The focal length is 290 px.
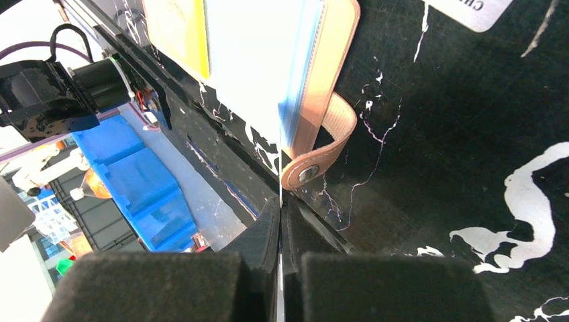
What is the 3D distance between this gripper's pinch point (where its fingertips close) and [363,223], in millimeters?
54

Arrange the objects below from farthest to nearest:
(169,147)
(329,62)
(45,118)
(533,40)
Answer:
(169,147) → (45,118) → (329,62) → (533,40)

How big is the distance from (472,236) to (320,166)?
0.069 metres

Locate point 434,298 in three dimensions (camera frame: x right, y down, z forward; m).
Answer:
(0.016, 0.014, 0.030)

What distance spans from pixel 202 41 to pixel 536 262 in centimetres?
18.9

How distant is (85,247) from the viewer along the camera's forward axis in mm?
2147

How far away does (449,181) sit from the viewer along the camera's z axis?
11.1 cm

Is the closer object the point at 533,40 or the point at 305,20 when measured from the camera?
the point at 533,40

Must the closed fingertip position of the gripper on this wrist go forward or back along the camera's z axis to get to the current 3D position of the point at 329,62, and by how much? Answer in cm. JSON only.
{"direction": "back", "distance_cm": 3.0}

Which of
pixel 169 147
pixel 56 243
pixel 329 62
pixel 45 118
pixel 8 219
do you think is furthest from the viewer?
pixel 56 243

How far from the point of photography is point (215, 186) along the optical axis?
371mm

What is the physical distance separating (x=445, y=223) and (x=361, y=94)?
0.066 meters

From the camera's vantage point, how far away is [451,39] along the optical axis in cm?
8.5

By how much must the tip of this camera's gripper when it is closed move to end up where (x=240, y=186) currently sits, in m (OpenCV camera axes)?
(-0.045, 0.004, 0.160)

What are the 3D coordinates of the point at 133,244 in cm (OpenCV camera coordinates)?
(-114.9, 61.3, 219.6)

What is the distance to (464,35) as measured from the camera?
0.271 feet

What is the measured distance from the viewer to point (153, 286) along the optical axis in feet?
0.102

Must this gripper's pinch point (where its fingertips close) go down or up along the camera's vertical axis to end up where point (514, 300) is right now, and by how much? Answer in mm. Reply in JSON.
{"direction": "down", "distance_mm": 37}

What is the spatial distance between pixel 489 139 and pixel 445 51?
32mm

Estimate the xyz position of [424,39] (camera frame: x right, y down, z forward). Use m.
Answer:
(0.044, -0.039, 0.091)

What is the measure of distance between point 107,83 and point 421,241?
0.399 meters

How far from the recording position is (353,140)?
140 millimetres

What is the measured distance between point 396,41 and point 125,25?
328mm

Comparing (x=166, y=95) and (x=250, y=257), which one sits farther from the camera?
(x=166, y=95)

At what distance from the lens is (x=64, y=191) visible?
94.54 inches

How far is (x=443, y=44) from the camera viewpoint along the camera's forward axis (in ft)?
0.288

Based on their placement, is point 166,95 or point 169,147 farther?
point 169,147
